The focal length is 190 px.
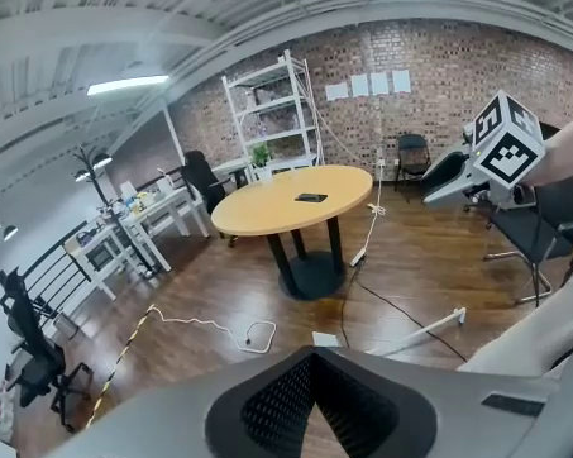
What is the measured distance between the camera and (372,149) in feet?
8.547

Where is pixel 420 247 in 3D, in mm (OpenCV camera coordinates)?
(1176, 144, 1421)

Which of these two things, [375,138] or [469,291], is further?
[375,138]

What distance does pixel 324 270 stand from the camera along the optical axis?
4.968 feet

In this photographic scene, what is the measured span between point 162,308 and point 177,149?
3730 millimetres

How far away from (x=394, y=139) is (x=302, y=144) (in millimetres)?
1418

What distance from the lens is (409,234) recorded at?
1612 mm

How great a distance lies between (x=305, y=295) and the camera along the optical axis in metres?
1.338

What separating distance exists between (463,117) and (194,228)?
176.52 inches

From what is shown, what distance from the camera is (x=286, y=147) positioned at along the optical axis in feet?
10.372

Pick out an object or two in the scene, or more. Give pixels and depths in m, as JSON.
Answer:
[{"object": "dustpan", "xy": [325, 339], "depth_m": 0.834}]

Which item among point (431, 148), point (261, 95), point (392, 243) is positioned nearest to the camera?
point (392, 243)

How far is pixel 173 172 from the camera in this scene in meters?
4.082

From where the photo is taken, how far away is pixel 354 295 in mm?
1216

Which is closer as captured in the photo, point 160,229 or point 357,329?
point 357,329

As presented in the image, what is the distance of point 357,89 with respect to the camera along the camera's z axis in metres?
2.264

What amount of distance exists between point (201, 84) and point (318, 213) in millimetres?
4006

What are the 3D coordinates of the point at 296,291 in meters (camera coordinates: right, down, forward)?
(0.069, 0.468, 1.371)
